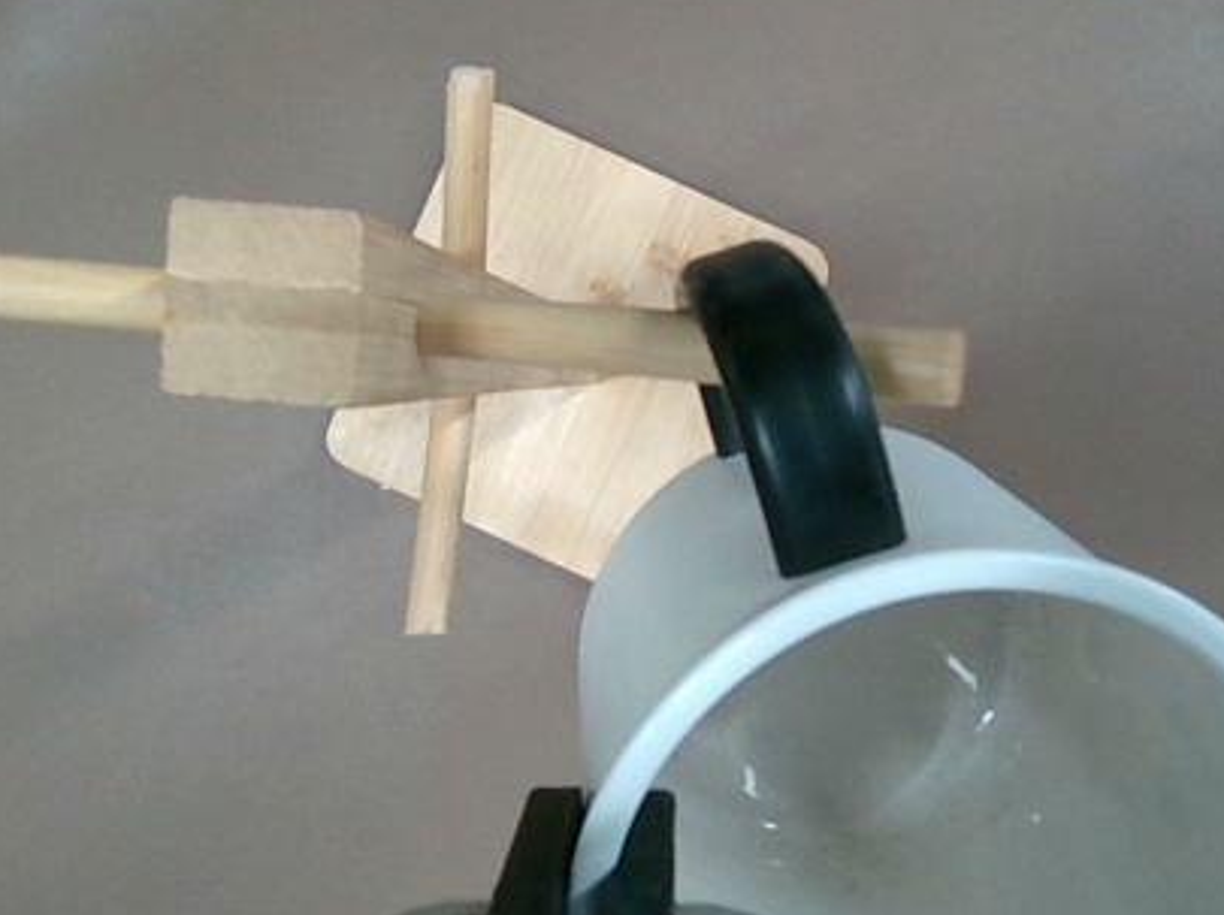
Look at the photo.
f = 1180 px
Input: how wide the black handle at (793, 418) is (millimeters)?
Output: 16 millimeters
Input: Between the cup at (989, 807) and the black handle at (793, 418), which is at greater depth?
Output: The cup
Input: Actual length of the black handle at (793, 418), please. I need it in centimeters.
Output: 4.3 centimeters
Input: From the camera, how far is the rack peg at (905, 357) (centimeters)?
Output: 22.3 centimeters
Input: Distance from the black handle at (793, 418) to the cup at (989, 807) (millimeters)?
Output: 112 millimeters
